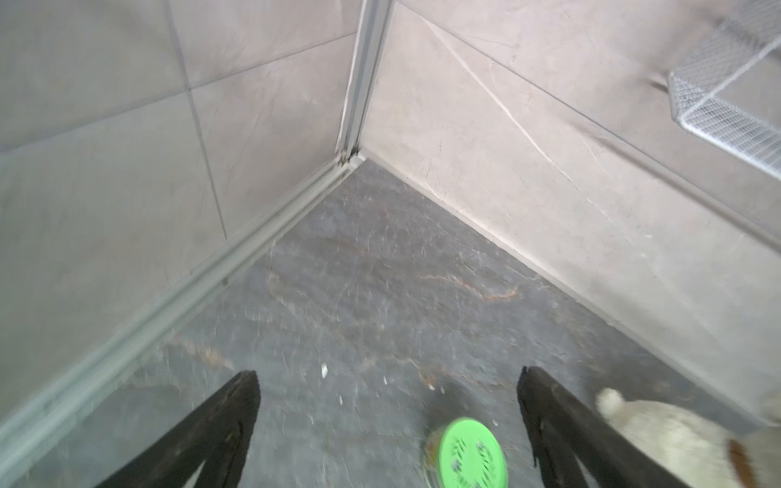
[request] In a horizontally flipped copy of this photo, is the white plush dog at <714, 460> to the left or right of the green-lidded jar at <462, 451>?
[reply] Left
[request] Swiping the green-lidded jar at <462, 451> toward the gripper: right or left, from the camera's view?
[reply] Left
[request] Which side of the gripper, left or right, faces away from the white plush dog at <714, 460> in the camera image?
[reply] Left
